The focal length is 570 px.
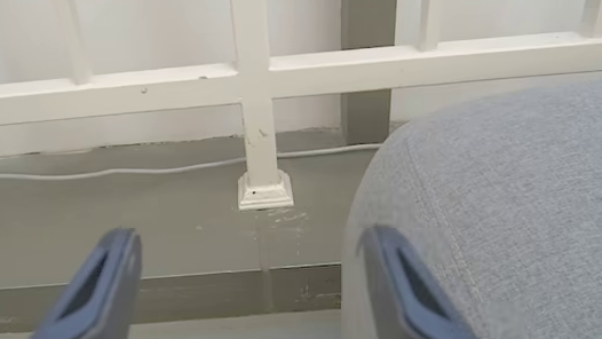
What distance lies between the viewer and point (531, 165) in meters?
0.32

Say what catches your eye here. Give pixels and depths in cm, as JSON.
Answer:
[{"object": "white railing", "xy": [243, 76], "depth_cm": 65.4}]

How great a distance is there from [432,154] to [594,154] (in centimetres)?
8.6

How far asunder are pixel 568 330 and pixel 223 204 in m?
0.56

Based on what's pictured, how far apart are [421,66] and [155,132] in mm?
465

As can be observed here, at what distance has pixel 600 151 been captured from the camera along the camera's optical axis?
1.015 ft

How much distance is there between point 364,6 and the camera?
32.61 inches

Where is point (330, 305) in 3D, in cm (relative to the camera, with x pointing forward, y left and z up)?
(66.7, -3.5, -16.3)

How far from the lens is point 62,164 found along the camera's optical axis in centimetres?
86.8

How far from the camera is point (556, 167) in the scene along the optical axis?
1.008ft

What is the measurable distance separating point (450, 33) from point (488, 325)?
0.73m

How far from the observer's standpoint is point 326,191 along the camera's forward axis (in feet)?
2.50

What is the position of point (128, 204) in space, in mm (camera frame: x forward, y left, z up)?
(756, 239, -49)

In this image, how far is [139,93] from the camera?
2.122 ft

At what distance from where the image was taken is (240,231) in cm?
69.4
